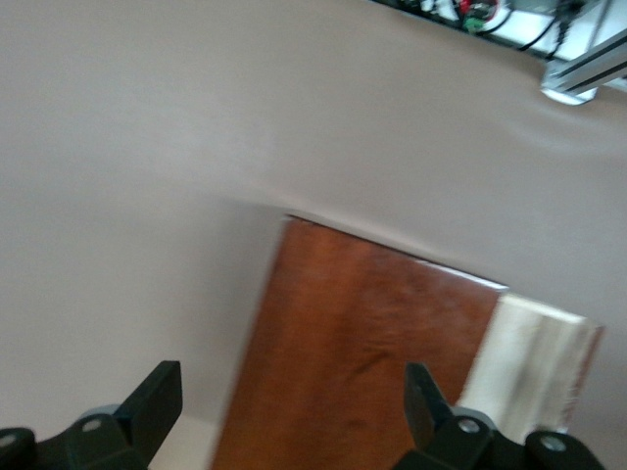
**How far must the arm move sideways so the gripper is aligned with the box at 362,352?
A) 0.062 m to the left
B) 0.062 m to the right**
B

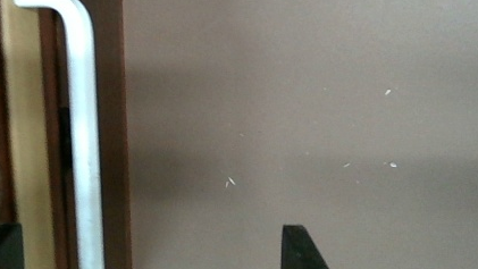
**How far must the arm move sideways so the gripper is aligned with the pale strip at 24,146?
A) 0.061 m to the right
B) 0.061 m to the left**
B

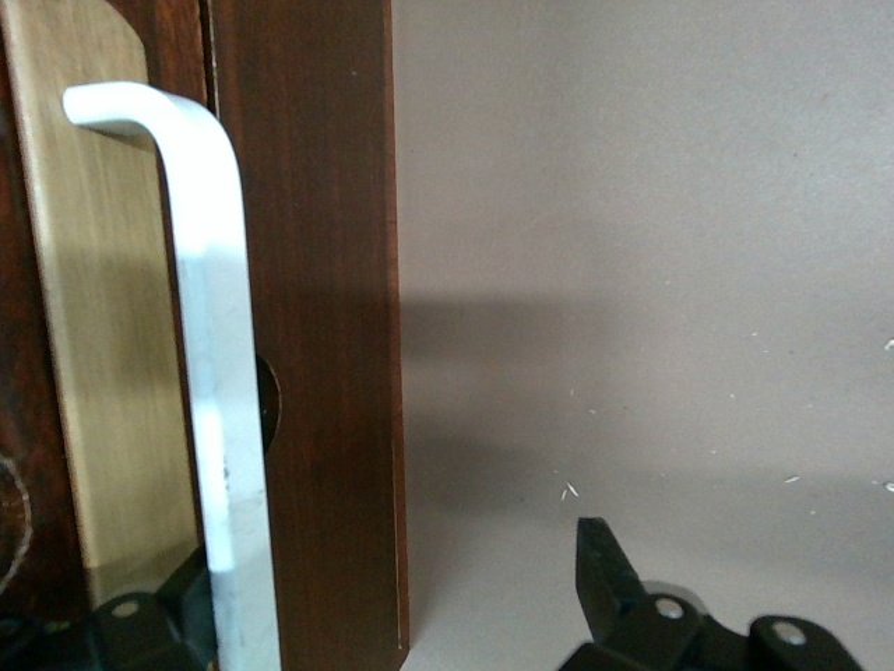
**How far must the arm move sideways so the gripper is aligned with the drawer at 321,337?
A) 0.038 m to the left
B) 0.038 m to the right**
A

